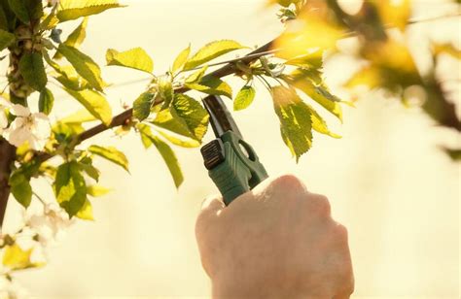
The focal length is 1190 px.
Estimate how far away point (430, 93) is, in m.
0.47
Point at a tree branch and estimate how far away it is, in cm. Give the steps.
Location: (177, 90)
Opposite edges: (39, 158), (274, 40)
Apparent size = √((274 − 39)² + (158 − 40)²) = 263 px
Physical size ≈ 19.1 cm
Depth = focal length × physical size ÷ apparent size = 1190 × 19.1 ÷ 263 = 86.4 cm
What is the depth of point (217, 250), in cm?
74.7
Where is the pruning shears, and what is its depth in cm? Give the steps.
Location: (230, 154)
Opposite edges: (211, 95), (242, 193)
Apparent size = √((242 − 211)² + (193 − 95)²) = 103 px
Physical size ≈ 6.9 cm
Depth = focal length × physical size ÷ apparent size = 1190 × 6.9 ÷ 103 = 79.7 cm
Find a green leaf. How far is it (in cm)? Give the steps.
Location: (293, 119)
Opposite edges: (282, 86), (303, 152)
Apparent size = √((303 − 282)² + (152 − 86)²) = 69 px
Physical size ≈ 4.8 cm
Depth = focal length × physical size ÷ apparent size = 1190 × 4.8 ÷ 69 = 82.8 cm
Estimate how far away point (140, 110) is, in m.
0.80
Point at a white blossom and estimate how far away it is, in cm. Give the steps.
Location: (49, 223)
Opposite edges: (33, 232), (66, 214)
Apparent size = √((66 − 33)² + (232 − 214)²) = 38 px
Physical size ≈ 3.2 cm
Depth = focal length × physical size ÷ apparent size = 1190 × 3.2 ÷ 38 = 100.2 cm
